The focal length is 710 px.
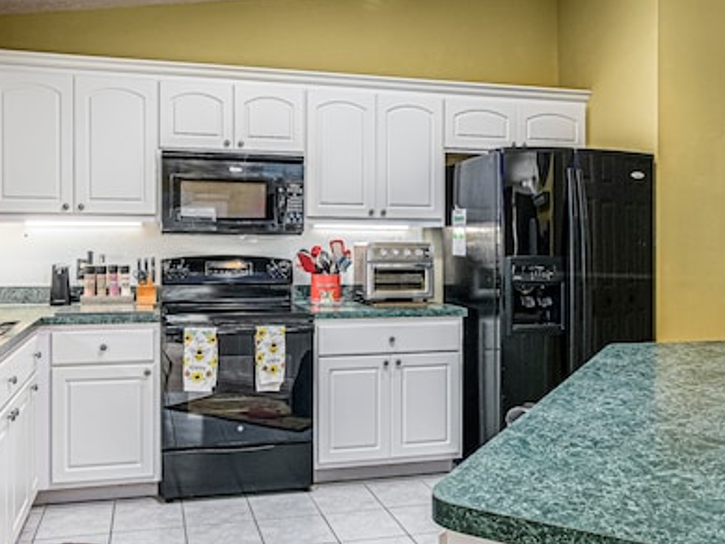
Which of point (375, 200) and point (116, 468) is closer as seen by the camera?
point (116, 468)

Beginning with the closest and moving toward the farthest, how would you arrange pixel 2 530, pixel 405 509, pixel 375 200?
1. pixel 2 530
2. pixel 405 509
3. pixel 375 200

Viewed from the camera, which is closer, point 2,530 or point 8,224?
point 2,530

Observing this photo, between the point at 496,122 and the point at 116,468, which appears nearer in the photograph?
the point at 116,468

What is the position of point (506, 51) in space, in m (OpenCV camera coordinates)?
(0.92, -1.42, 4.51)

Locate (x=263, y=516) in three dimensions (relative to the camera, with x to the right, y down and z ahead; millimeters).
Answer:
(-436, 1075, 3161)

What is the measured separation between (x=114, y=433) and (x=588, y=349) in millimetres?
2310

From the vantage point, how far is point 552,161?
11.5 feet

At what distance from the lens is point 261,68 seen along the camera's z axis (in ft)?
12.8

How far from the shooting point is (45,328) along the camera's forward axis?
3.17 m

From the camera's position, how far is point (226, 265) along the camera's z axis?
387 centimetres

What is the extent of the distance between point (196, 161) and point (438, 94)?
4.62 feet

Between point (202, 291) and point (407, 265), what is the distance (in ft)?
3.65

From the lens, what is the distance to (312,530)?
3035 mm

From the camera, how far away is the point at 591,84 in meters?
4.23

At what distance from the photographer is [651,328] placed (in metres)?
3.73

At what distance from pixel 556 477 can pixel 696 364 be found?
1212 mm

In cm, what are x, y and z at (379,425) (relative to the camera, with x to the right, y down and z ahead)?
(8, 77, 361)

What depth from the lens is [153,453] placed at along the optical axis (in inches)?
131

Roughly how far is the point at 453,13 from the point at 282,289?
204 cm

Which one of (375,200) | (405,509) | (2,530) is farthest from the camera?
(375,200)

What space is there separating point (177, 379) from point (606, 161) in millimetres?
2352

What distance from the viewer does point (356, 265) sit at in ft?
13.3
